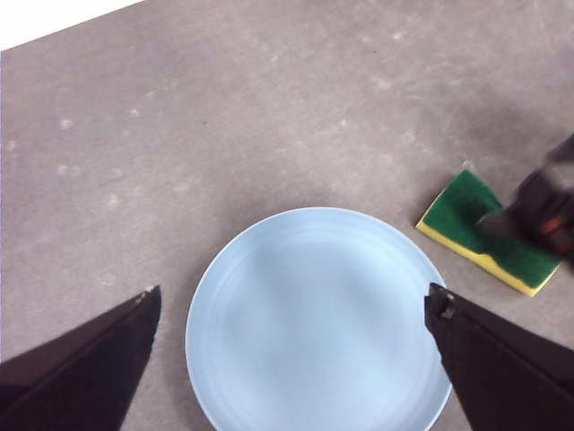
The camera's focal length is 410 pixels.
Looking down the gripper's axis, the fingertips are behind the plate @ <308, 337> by 15.3 centimeters.
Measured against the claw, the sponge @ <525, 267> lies right.
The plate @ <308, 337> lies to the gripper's right.
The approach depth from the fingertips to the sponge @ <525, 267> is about 17.9 centimeters.
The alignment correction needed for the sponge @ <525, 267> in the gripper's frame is 18.5 centimeters to the right and 8.2 centimeters down.
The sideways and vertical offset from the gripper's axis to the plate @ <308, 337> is 1.1 centimeters to the right and 13.0 centimeters down.
